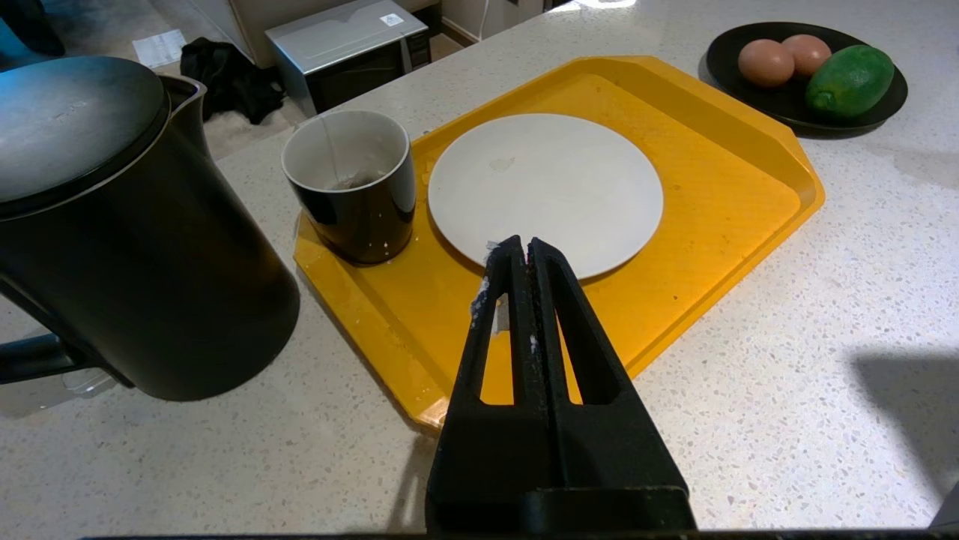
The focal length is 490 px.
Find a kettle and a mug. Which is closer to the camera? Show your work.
Kettle: at (144, 271), depth ≈ 25.3 cm
Mug: at (348, 156), depth ≈ 38.3 cm
Compare the depths: 25.3 < 38.3
Closer to the camera: kettle
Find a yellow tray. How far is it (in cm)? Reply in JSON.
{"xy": [744, 193], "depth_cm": 44.6}
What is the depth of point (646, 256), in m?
0.405
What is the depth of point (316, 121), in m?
0.360
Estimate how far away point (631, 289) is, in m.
0.386
